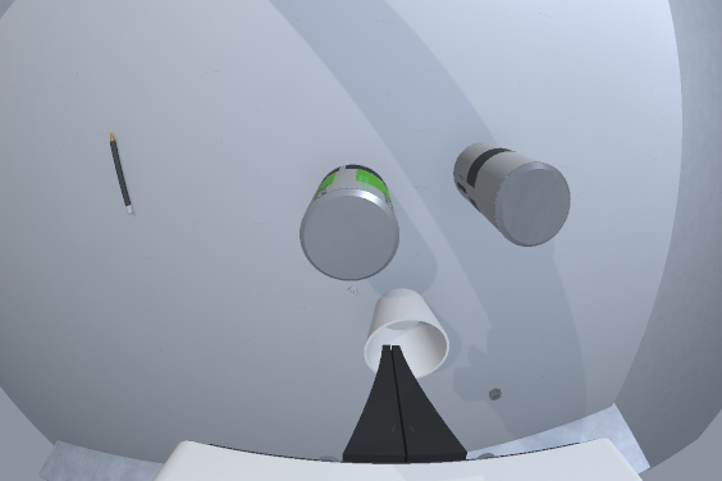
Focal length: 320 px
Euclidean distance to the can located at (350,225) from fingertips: 12 centimetres.
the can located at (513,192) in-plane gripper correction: 9 centimetres to the right; 7 centimetres up.
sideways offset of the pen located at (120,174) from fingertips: 31 centimetres to the left.
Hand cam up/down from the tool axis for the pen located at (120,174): Up.
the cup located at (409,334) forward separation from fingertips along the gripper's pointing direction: 25 centimetres.
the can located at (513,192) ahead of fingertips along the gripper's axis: 9 centimetres.
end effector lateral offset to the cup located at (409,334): 4 centimetres to the right.
